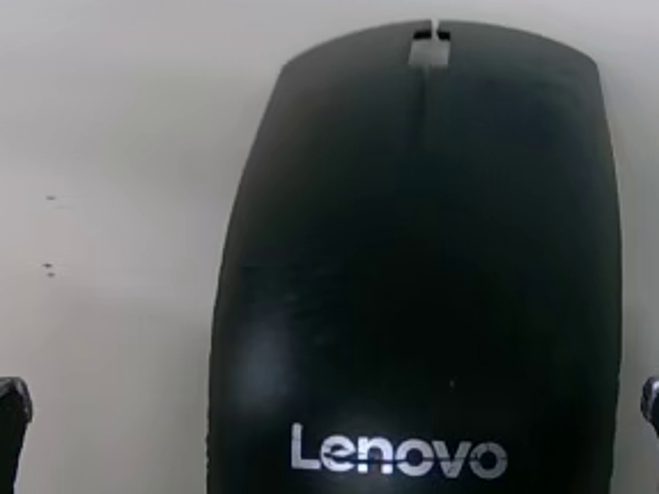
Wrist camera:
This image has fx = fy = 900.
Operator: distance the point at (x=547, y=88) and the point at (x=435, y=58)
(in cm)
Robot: 1.8
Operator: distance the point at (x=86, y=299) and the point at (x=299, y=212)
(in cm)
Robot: 4.5
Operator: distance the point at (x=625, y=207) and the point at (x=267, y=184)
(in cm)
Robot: 6.0
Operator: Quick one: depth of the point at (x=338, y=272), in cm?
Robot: 11.7
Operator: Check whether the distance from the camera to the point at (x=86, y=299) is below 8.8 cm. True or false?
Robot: False
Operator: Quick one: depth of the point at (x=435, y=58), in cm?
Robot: 14.6
